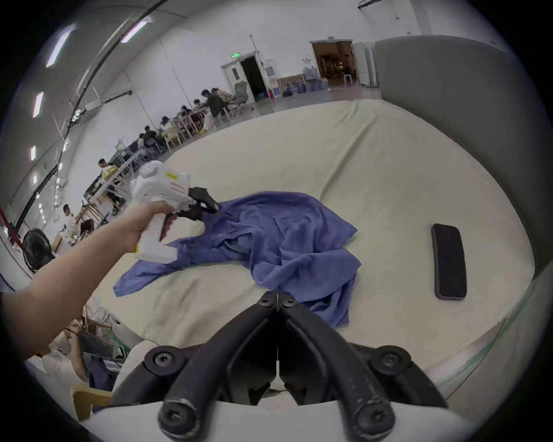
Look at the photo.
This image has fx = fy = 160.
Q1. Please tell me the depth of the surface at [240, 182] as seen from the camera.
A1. About 0.502 m.

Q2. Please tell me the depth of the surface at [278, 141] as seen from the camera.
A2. About 0.641 m.

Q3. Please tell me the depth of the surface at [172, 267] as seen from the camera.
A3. About 0.349 m.

